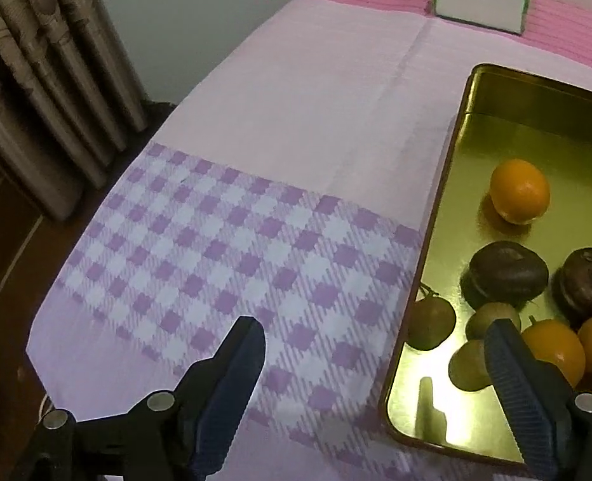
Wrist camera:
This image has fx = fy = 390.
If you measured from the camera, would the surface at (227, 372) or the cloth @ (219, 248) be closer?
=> That's the surface at (227, 372).
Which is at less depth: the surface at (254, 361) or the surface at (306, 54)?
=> That's the surface at (254, 361).
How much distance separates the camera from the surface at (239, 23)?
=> Roughly 64 cm.
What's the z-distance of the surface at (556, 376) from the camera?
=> Estimated at 8 cm.
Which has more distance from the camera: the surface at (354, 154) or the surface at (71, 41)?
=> Probably the surface at (71, 41).
